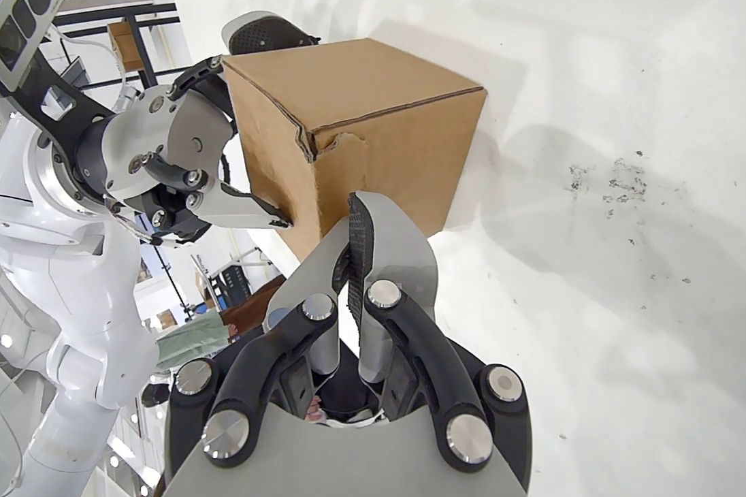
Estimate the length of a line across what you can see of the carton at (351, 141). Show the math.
Physical span ~ 11.1 cm
Opposite edges: (245, 162), (479, 118)
Span in the image = sqrt((479 - 245)**2 + (162 - 118)**2) = 238 px
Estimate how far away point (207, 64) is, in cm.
17.1
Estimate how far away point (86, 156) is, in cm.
19.2
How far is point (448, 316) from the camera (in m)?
0.211
